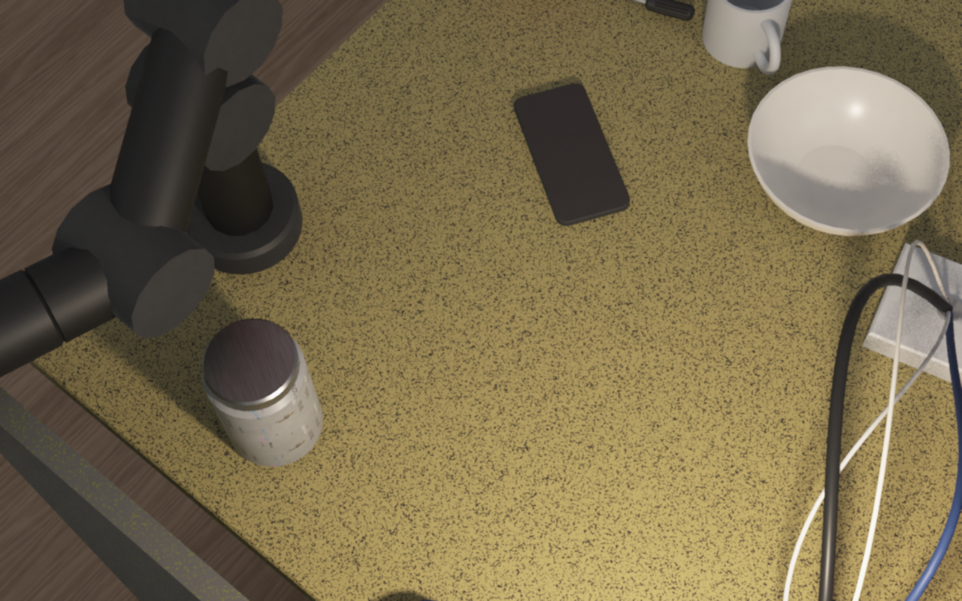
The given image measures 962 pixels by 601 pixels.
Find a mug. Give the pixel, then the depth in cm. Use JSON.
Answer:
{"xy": [746, 32], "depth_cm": 126.2}

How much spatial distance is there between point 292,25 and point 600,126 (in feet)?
4.239

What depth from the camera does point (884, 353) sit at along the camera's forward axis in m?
1.160

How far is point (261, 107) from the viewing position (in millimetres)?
1064

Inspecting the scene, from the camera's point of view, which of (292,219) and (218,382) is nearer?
(218,382)

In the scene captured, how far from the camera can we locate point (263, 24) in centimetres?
100.0

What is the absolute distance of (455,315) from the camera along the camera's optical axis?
1.195 meters

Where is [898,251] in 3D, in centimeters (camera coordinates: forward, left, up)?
(121.1, -37.0, 4.4)

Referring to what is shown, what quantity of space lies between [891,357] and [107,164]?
1.539 meters

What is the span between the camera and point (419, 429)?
1.146m

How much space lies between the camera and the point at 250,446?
1.092m

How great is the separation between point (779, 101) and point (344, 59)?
1.366ft

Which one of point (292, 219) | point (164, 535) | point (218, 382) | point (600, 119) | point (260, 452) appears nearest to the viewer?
point (164, 535)

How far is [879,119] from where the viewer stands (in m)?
1.249

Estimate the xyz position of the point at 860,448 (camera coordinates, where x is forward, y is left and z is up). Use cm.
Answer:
(112.7, -31.3, -12.2)

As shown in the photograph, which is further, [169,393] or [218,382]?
[169,393]

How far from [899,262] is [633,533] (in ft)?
1.089

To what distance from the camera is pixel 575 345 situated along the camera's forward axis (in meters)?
1.178

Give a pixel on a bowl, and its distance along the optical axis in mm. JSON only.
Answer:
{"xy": [848, 150], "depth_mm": 1257}
